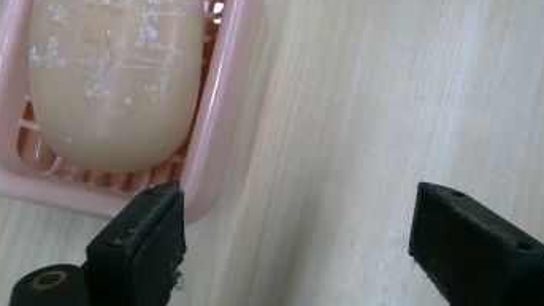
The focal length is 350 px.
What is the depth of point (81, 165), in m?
0.11
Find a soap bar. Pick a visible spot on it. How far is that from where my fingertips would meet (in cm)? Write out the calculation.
Where the fingertips would meet: pixel (297, 205), depth ≈ 11.4 cm
Soap bar: pixel (118, 40), depth ≈ 10.7 cm
Forward = object depth - fingertip depth = 10.7 - 11.4 = -0.7 cm
Right of the fingertips ≈ -5.6 cm
Down from the fingertips ≈ -5.2 cm
Total distance = √(forward² + right² + down²) = √((-0.7)² + (-5.6)² + (-5.2)²) = 7.7 cm
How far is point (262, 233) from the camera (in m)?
0.15
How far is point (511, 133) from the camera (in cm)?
15.0
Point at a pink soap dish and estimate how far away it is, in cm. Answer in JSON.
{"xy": [16, 165], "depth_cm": 12.4}
